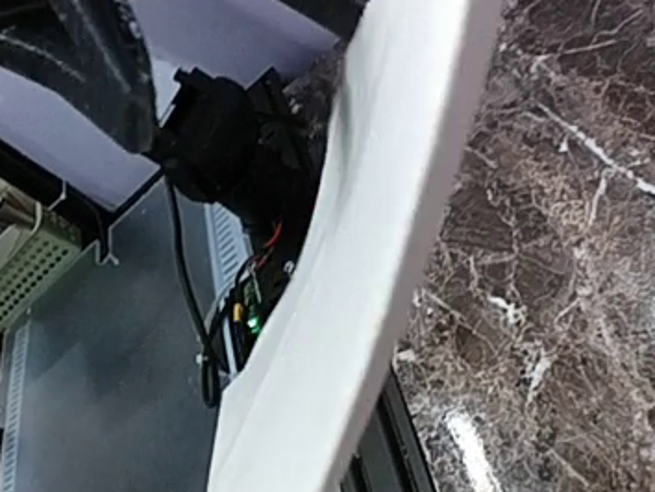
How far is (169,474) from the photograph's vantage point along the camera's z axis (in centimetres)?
47.7

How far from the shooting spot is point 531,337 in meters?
0.357

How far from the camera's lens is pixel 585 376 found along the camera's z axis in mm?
324

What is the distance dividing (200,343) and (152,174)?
30.1cm

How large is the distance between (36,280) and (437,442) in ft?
2.036

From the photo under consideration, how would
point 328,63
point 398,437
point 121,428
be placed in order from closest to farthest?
point 398,437
point 121,428
point 328,63

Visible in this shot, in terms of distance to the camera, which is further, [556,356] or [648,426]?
[556,356]

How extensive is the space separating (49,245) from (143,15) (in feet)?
1.056

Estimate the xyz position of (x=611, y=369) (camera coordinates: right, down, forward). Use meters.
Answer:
(0.154, 0.065, 0.316)

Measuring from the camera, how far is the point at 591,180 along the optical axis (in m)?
0.380

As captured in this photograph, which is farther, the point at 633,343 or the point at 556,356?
the point at 556,356

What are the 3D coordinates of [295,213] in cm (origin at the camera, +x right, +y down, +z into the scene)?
(-2.8, -2.7, 53.8)

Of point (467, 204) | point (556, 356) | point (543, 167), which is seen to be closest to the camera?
point (556, 356)

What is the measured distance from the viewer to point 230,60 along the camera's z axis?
0.680m

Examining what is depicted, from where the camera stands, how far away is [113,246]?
2.407 feet

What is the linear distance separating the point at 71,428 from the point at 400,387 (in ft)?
1.243

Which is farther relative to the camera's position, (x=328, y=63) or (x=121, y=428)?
(x=328, y=63)

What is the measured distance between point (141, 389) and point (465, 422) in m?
0.326

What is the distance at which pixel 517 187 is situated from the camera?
1.365ft

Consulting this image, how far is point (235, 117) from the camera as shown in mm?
471

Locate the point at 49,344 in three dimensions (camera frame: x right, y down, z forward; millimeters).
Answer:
(-338, 125, 719)

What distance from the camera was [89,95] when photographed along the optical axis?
0.322 feet

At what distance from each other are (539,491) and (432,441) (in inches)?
3.00
